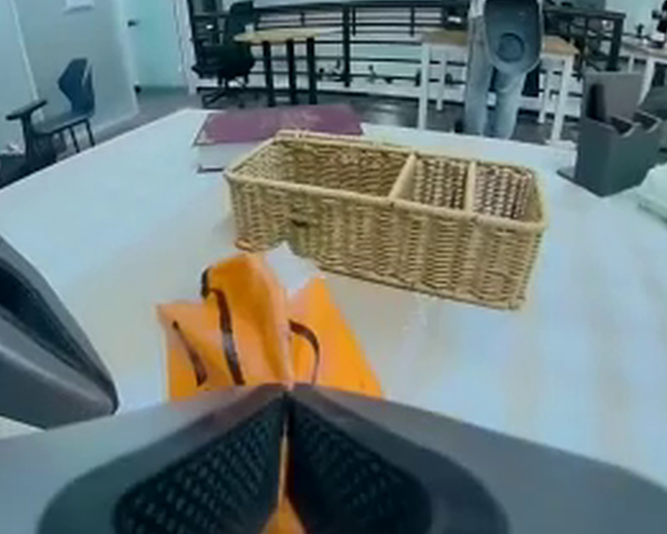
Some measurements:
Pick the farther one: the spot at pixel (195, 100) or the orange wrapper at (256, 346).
spot at pixel (195, 100)

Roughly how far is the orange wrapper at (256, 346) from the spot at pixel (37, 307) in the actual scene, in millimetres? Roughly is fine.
120

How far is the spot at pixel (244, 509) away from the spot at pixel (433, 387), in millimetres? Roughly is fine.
212

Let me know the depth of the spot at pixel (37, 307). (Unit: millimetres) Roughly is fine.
157

